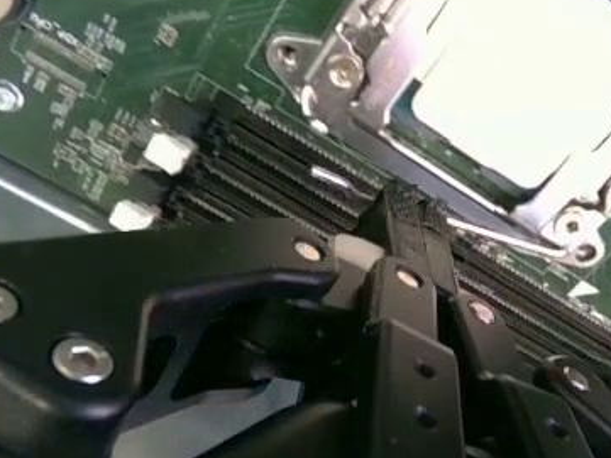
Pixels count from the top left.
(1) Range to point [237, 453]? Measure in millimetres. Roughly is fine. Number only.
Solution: 73
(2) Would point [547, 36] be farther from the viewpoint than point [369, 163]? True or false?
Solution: False.
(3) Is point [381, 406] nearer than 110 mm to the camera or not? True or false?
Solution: True.
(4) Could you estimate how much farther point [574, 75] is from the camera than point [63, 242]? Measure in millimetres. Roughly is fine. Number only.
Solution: 60
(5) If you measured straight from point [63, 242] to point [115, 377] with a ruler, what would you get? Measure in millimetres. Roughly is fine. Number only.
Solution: 24
